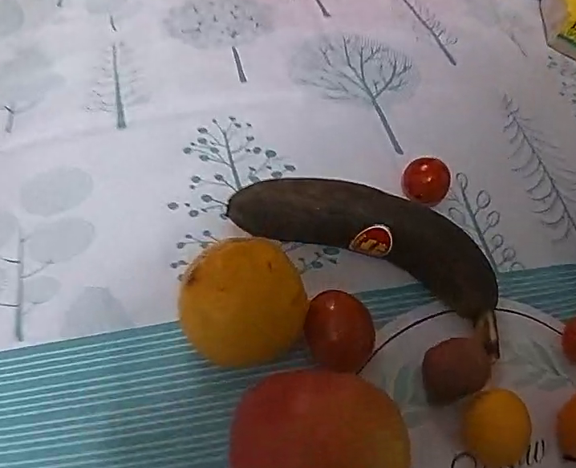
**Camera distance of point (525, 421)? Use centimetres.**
~19.0 centimetres

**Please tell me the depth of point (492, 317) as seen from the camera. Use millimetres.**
~230 millimetres

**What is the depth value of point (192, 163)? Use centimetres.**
~27.9 centimetres

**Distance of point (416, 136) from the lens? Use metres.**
~0.312 metres

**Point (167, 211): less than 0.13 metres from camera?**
No

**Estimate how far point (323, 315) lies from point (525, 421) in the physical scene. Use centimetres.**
~10.3 centimetres

